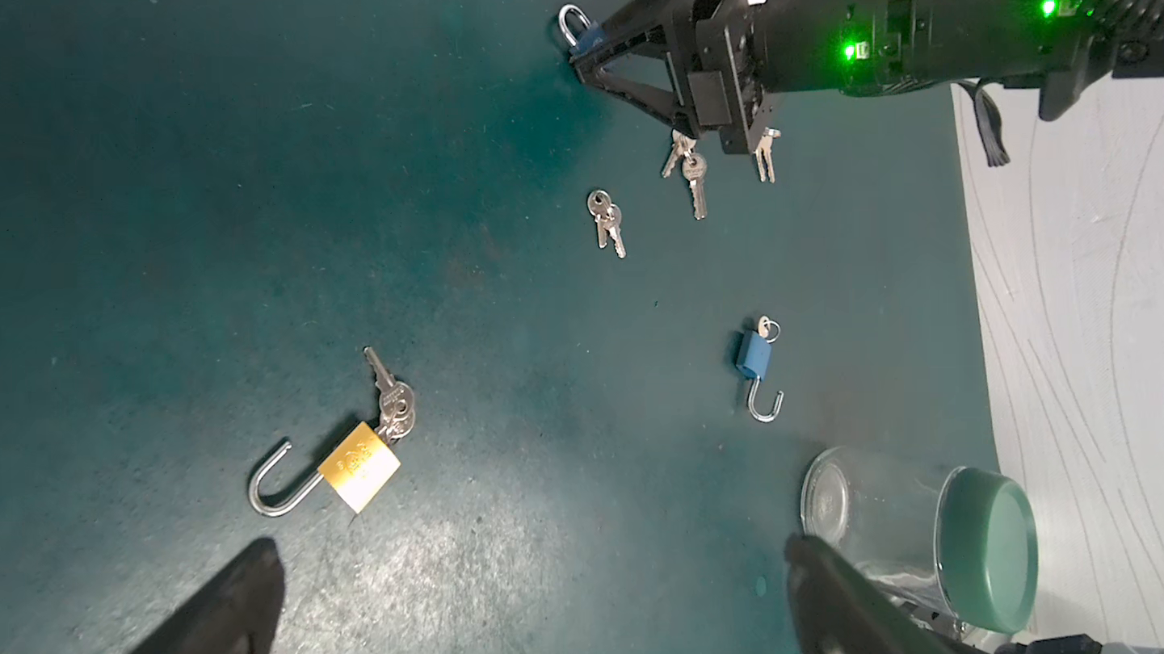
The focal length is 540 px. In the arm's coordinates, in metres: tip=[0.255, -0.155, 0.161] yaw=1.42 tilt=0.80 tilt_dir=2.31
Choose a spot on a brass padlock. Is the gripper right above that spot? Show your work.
Brass padlock: at (358, 466)
Where the gripper would land: (317, 438)
Error right in the image: about 0.014 m
Error up in the image: about -0.010 m
Image right, in the arm's axes = (cos(yaw), sin(yaw)) = (cos(1.42), sin(1.42)) = (0.150, 0.989)
Image up, in the arm's axes = (-sin(yaw), cos(yaw)) = (-0.989, 0.150)
Move = error right * image right + error up * image up = 0.014 * (0.150, 0.989) + (-0.010) * (-0.989, 0.150) = (0.012, 0.012) m
Goal = tip + move = (0.255, -0.155) + (0.012, 0.012) = (0.267, -0.143) m
Distance to move = sqrt(0.012^2 + 0.012^2) = 0.017 m
Lined up (within 0.02 m)? 0.017 < 0.02, so yes
